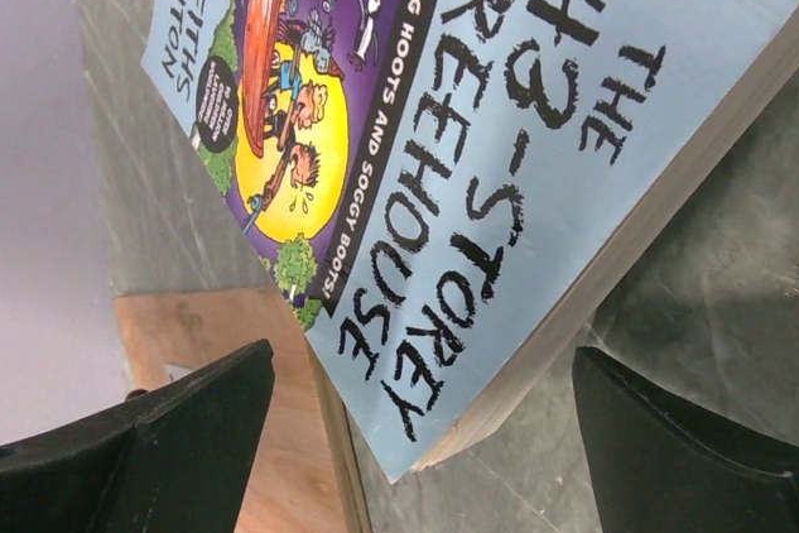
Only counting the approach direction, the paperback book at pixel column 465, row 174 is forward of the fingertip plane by 1 cm.
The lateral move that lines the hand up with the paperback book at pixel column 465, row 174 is 1 cm right.
